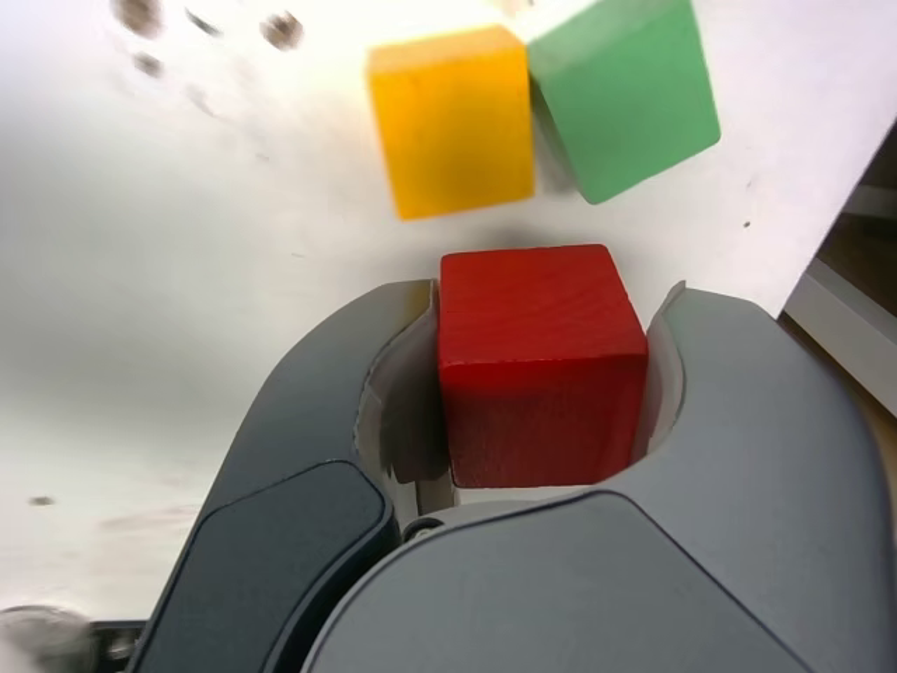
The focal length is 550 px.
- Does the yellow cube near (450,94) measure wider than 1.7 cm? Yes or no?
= Yes.
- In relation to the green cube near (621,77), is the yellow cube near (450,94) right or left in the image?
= left
